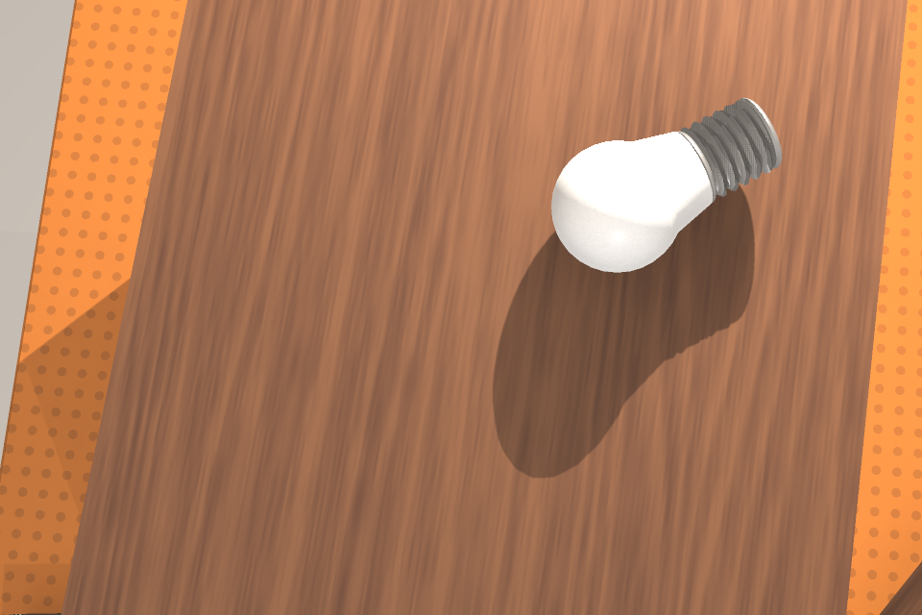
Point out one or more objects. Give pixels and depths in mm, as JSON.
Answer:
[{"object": "bulb", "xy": [657, 185], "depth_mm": 437}]

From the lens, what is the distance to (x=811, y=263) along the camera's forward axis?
47.2cm

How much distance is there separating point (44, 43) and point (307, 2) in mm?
1144

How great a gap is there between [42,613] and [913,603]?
1.468ft

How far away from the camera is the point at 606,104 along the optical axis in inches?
19.03

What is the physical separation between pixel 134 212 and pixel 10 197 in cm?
77.6

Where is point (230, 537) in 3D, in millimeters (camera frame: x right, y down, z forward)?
(-73, 73, 455)

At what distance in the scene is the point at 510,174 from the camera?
47.8 cm

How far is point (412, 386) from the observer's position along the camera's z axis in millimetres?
464

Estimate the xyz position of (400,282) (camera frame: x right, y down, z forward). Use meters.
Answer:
(-0.020, -0.008, 0.471)

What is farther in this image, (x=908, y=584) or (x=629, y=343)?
(x=908, y=584)

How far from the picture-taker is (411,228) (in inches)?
18.69

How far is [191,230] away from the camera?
475mm

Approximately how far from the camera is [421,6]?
49.0 cm

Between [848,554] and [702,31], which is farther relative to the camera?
[702,31]

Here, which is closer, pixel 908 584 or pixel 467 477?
pixel 467 477

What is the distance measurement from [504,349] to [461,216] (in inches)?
1.85

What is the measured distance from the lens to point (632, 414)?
462 mm
